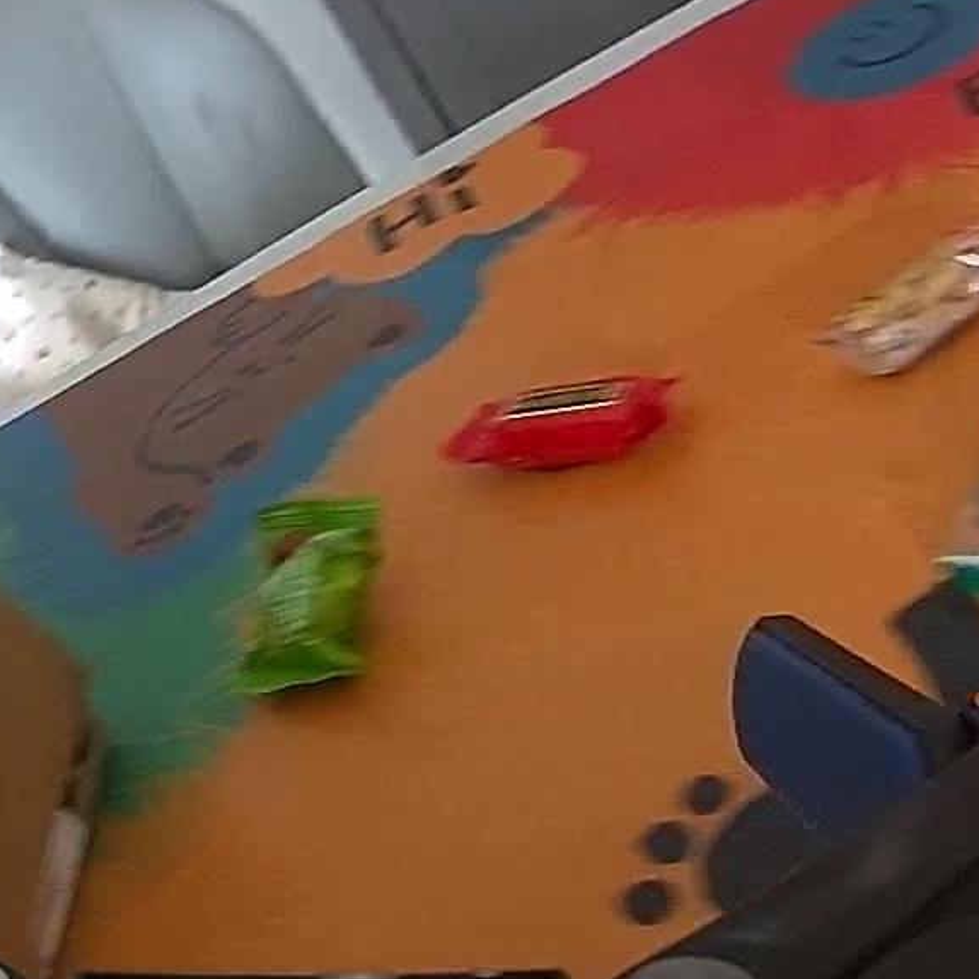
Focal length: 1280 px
With y measured upward from the image's bottom edge, is the y of the green pack at (314, 594) less than the y of the red pack at (558, 425)?
1. no
2. yes
-> 2. yes
To spot the green pack at (314, 594) near the end of an edge-to-edge sweep of the photo, should the sweep begin at the left or right edge?
1. left
2. right
-> 2. right
If this photo were mirrored by mistake, on which side of the red pack at (558, 425) would the green pack at (314, 594) appear, left or right?
1. right
2. left
-> 1. right
